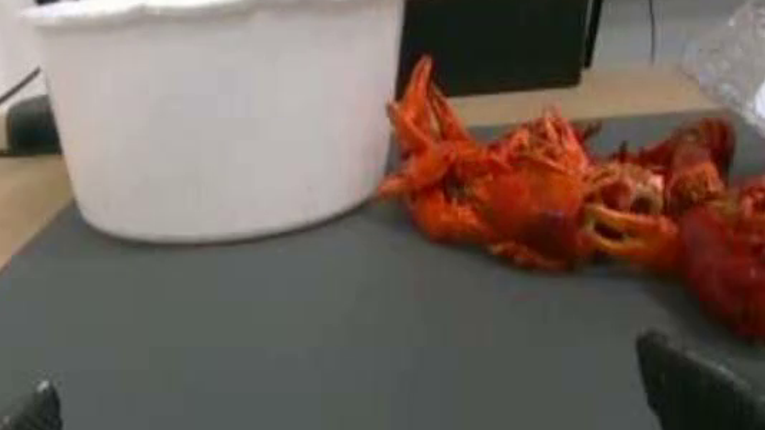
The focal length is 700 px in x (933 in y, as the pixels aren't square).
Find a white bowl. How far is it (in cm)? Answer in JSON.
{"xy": [222, 116], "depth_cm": 32.5}
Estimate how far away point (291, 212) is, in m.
0.354
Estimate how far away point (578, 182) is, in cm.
28.6
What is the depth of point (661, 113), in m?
0.535
